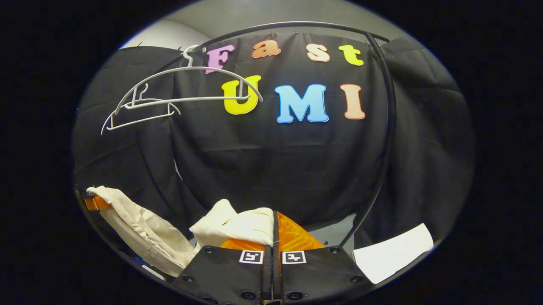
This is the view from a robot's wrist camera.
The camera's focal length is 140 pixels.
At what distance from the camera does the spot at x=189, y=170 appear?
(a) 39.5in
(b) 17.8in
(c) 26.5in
(a)
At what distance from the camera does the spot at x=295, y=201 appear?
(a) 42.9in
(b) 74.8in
(a)
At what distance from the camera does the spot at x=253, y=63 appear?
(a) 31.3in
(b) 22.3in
(a)
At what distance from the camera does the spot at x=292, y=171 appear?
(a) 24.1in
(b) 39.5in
(b)
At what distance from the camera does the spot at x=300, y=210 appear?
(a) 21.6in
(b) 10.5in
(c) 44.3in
(c)
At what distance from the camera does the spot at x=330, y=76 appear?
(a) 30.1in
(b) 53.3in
(a)
